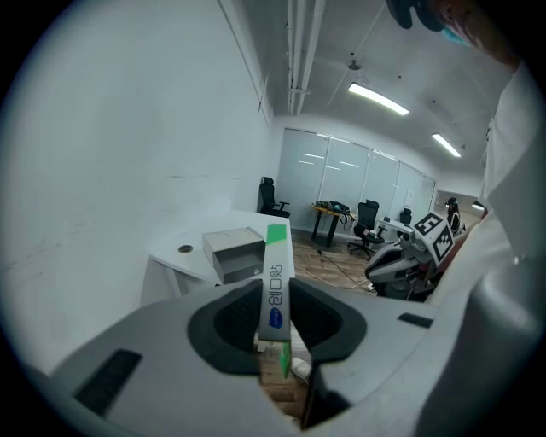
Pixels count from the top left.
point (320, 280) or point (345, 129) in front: point (320, 280)
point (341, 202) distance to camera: 9.2 ft
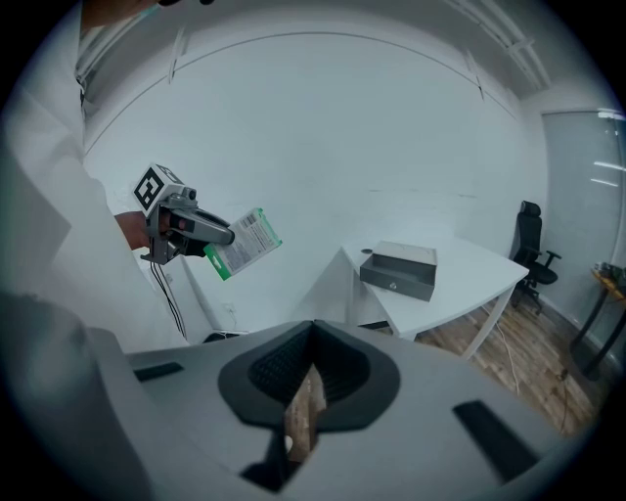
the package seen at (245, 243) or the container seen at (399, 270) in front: the package
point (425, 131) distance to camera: 2.0 ft
